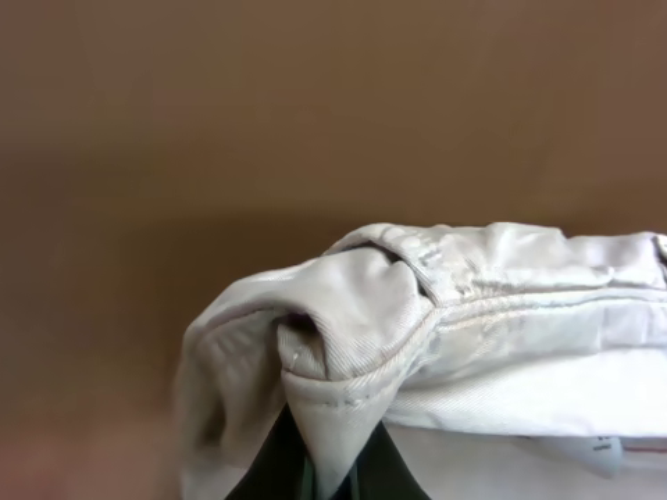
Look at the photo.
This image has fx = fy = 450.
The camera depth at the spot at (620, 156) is 15.4 inches.
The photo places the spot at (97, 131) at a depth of 8.5 inches.
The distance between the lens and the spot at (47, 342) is 12.7 inches.
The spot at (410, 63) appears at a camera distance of 9.8 inches.
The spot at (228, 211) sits 11.2 inches from the camera.
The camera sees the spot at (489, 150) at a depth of 12.9 inches.
